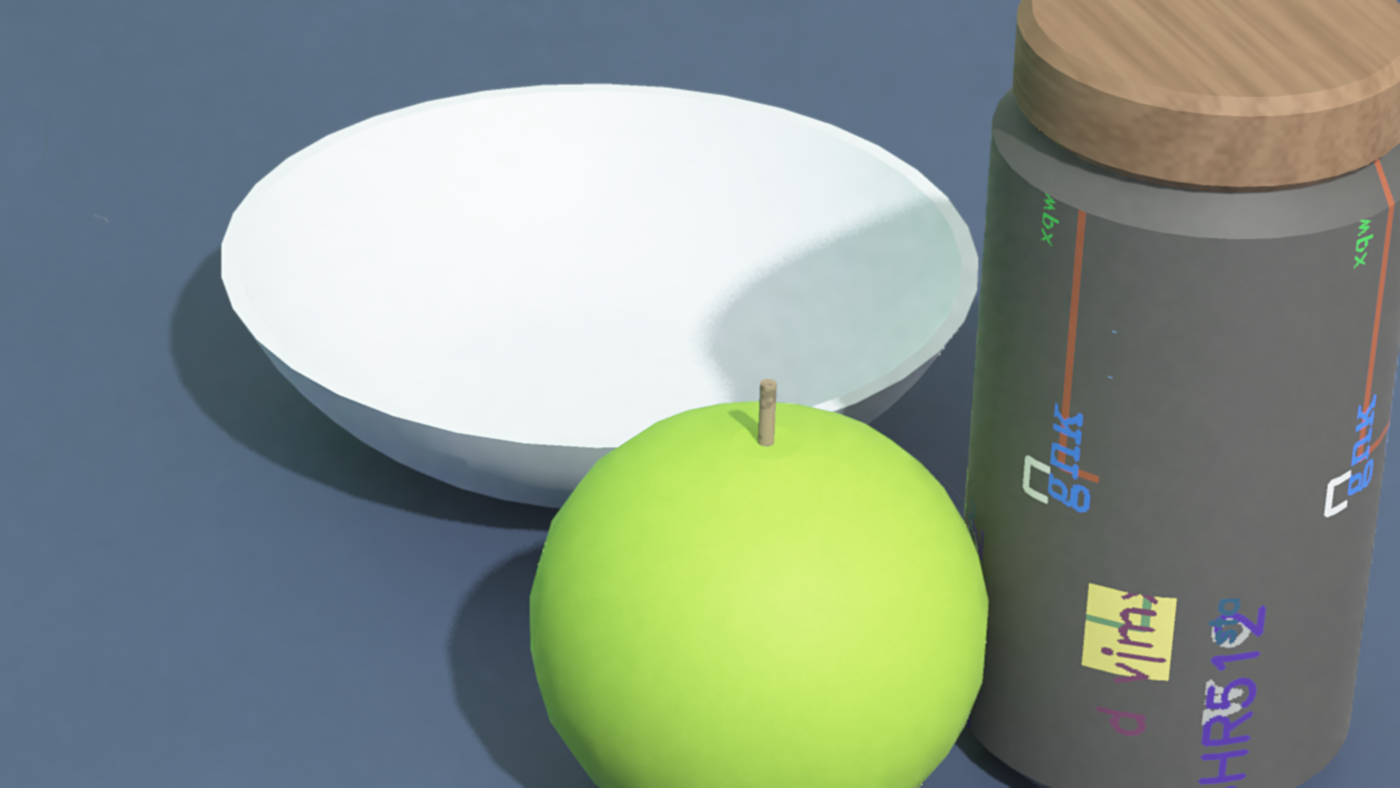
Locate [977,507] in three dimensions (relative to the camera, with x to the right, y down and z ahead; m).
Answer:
(0.043, 0.017, 0.619)

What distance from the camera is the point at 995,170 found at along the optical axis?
59.3 centimetres

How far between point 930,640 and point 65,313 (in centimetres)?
23.1

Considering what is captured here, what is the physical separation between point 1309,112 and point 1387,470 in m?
0.17

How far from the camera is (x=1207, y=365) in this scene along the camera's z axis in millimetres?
579

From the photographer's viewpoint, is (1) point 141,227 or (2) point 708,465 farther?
(1) point 141,227

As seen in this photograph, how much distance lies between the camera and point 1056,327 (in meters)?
0.59

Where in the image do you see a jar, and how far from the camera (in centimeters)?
(1184, 386), 58.1 centimeters

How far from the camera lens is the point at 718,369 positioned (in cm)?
73.5

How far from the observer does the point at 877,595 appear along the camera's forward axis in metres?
0.58

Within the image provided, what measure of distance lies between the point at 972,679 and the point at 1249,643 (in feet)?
0.14

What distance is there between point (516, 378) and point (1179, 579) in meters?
0.17

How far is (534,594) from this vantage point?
608 mm

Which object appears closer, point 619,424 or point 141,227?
point 619,424

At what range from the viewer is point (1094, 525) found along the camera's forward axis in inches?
23.50

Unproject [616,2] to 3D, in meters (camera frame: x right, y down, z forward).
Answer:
(-0.018, -0.085, 0.880)

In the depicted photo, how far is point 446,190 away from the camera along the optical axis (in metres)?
0.76

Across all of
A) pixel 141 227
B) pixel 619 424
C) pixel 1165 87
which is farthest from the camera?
pixel 141 227
